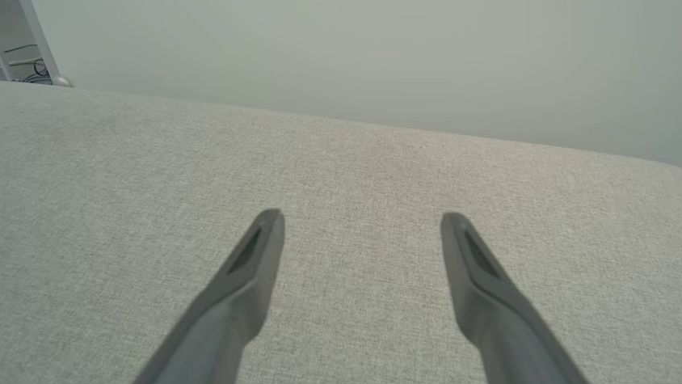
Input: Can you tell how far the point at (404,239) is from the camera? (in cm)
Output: 29.4
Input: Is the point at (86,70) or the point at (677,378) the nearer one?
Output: point at (677,378)
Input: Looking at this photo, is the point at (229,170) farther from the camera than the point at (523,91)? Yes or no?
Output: No.
